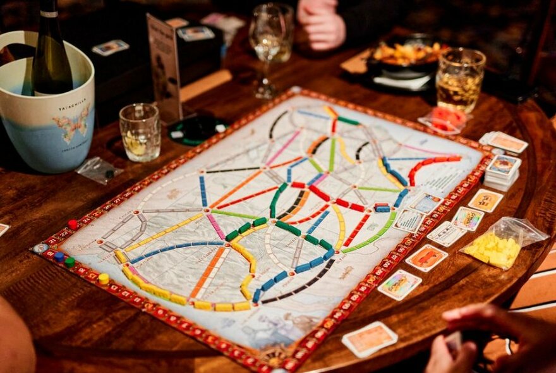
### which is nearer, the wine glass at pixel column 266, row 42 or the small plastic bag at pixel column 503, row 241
the small plastic bag

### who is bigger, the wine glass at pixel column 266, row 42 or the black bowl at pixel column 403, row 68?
the wine glass

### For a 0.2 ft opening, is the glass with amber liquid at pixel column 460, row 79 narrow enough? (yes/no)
no

